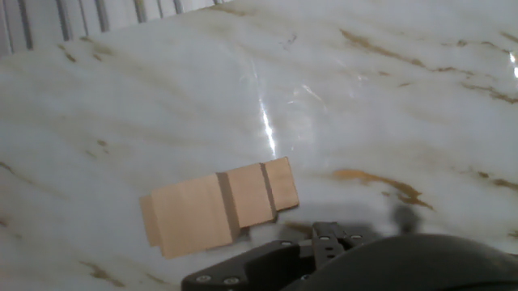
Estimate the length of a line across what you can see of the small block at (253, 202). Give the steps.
Physical span ≈ 4.9 cm
Opposite edges: (244, 167), (259, 223)
Span in pixels = sqrt((259 - 244)^2 + (223 - 167)^2) = 58 px
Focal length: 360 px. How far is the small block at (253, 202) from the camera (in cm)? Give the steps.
Depth = focal length * physical span / span in pixels = 360 * 4.9 / 58 = 30.4 cm
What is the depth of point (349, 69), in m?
0.40
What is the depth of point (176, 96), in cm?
41.0
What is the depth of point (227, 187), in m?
0.30
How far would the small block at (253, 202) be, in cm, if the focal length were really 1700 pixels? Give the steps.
Depth = focal length * physical span / span in pixels = 1700 * 4.9 / 58 = 143.6 cm
